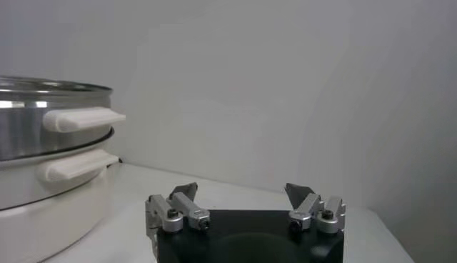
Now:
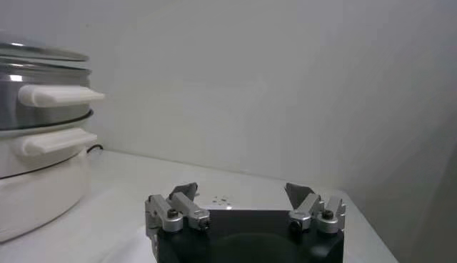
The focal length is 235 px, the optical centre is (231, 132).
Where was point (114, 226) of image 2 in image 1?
[134, 250]
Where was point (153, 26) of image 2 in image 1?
[173, 40]
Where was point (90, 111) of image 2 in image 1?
[111, 129]
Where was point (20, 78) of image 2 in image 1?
[45, 104]
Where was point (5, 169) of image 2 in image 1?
[29, 195]
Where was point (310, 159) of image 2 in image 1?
[335, 175]
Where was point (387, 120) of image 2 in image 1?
[422, 135]
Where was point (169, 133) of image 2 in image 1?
[188, 147]
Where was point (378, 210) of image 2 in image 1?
[412, 232]
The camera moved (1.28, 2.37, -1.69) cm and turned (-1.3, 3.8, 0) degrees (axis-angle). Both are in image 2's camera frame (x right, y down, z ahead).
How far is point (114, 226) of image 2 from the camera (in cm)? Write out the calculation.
In image 1: (134, 250)
Lens distortion: small
With the camera's turn undone = (134, 250) rotated by (1.3, -3.8, 0) degrees = (116, 247)
Parallax in y = 247 − 226 = 21 px
Pixels from centre = 247 − 132 = 115 px
Depth = (focal length × move down − pixels from centre × move ahead) ÷ parallax = (235 × 2.37 − 115 × (-1.69)) ÷ 21 = (556.95 − (-194.35)) ÷ 21 = 751.3 ÷ 21 = 35.8 cm
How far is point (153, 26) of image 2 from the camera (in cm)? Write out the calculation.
In image 1: (173, 40)
Lens distortion: small
With the camera's turn undone = (173, 40) rotated by (1.3, -3.8, 0) degrees = (156, 32)
Parallax in y = 32 − 26 = 6 px, too small to triangulate
Depth ≈ 57.4 cm
